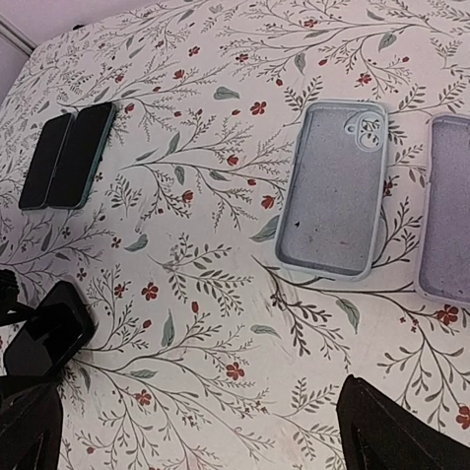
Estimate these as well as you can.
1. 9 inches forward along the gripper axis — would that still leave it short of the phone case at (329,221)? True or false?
False
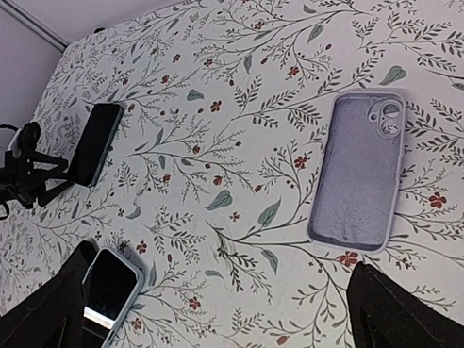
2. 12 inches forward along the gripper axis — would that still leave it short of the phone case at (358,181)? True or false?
False
